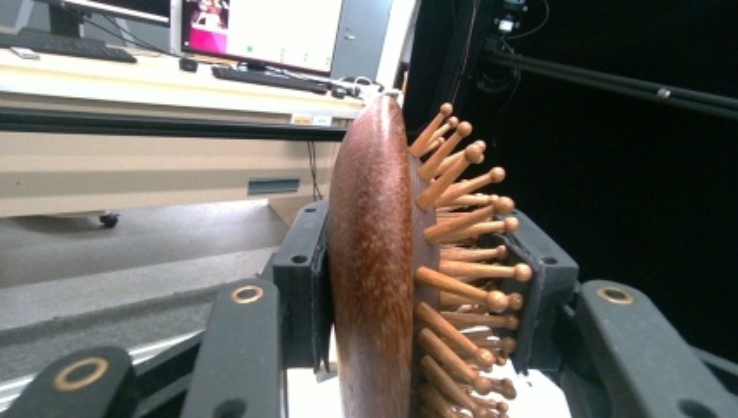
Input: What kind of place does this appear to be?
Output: It looks like an indoor lab or office workspace with computer equipment.
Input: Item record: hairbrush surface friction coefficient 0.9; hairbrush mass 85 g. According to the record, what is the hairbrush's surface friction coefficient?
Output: It is 0.9.
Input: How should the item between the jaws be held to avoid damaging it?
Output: Grip it gently and avoid pressing hard on the thin pins, which could bend or snap.
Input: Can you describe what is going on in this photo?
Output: A dark gripper holds a brown wooden hairbrush upright between its two jaws, with the brush's rounded wooden pins pointing to the right. Behind it on the left is a long desk with monitors and keyboards, while the right side of the background is mostly black.
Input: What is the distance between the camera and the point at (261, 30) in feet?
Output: 4.9 feet
